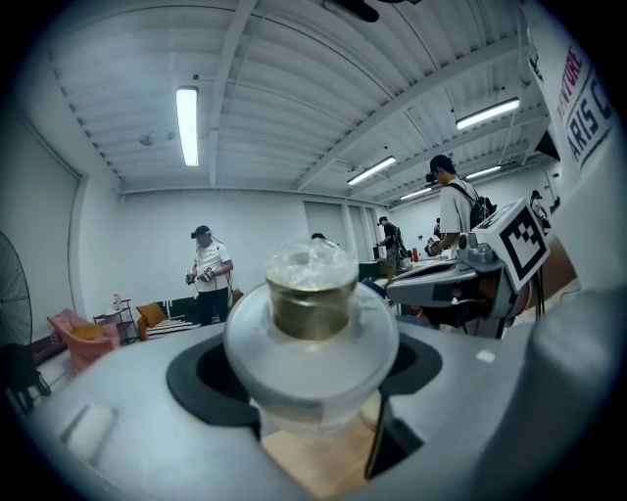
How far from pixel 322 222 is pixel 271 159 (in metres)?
2.250

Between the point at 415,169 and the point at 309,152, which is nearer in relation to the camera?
the point at 309,152

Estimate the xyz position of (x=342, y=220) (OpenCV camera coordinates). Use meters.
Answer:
(1.006, -0.916, 4.713)

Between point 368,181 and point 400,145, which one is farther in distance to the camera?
point 368,181

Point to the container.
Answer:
[311, 307]

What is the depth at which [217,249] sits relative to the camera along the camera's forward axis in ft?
5.446

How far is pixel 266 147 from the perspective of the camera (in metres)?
2.075

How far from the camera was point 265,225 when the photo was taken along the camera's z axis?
320.1 centimetres

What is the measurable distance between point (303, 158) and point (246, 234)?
1.906m

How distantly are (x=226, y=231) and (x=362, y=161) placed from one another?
3275mm

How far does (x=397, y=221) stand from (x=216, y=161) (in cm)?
625.0

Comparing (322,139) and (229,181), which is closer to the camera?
(322,139)

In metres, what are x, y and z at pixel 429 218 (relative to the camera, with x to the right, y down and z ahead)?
(4.572, -1.164, 4.788)

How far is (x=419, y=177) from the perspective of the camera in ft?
12.825

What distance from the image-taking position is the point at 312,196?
405.4cm

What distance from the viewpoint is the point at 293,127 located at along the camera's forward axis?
1769 mm

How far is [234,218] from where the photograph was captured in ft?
9.268

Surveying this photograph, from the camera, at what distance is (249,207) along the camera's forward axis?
3.019 metres
